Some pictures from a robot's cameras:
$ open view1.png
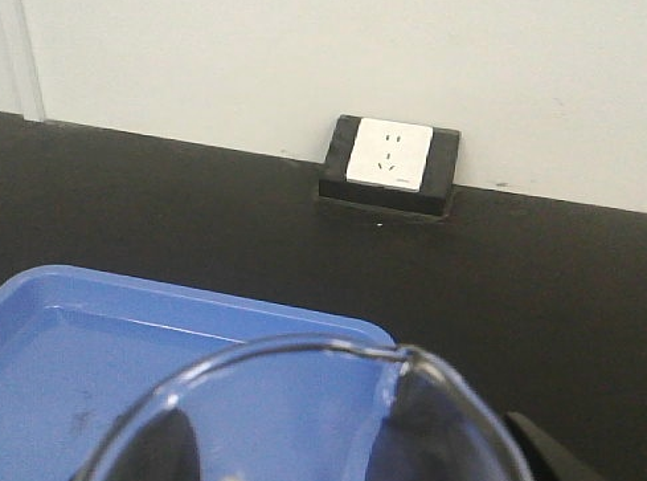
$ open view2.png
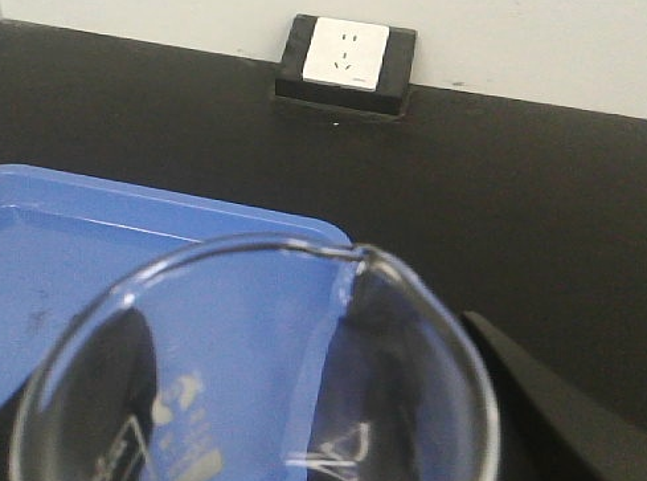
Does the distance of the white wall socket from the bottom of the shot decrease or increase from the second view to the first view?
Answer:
Decrease.
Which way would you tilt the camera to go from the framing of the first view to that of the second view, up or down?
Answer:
Down.
